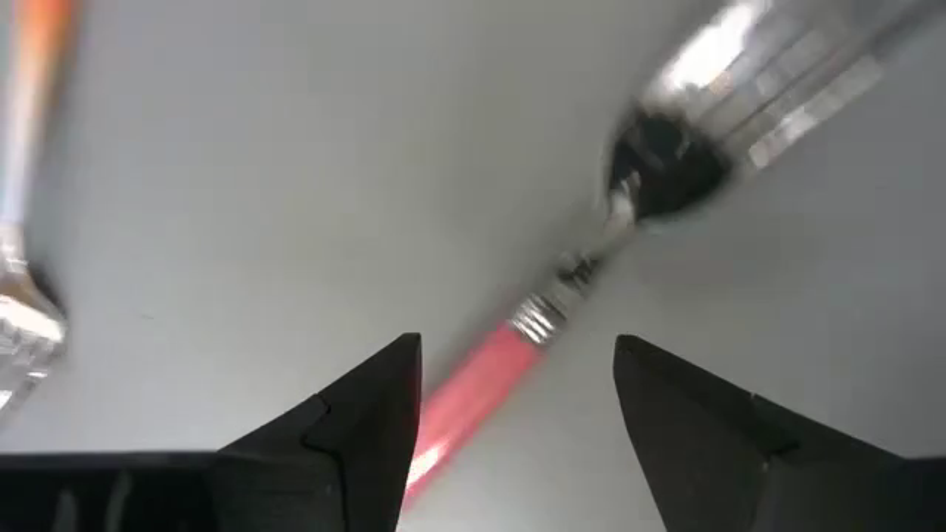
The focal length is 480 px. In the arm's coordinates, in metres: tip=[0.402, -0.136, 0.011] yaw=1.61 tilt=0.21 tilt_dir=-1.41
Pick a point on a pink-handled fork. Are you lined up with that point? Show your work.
Pink-handled fork: pixel (488, 376)
Spot straight below the gripper: (525, 336)
Gap right in the image ≈ -0.010 m
Gap up in the image ≈ -0.013 m
Image right, in the arm's axes = (cos(yaw), sin(yaw)) = (cos(1.61), sin(1.61)) = (-0.039, 0.999)
Image up, in the arm's axes = (-sin(yaw), cos(yaw)) = (-0.999, -0.039)
Move = gap right × image right + gap up × image up = -0.010 × (-0.039, 0.999) + (-0.013) × (-0.999, -0.039) = (0.013, -0.009) m
New position = tip + move = (0.402, -0.136) + (0.013, -0.009) = (0.415, -0.145) m
Distance to move = √(0.013² + (-0.009)²) = 0.016 m
Lined up (within 0.02 m)? 0.016 < 0.02, so yes
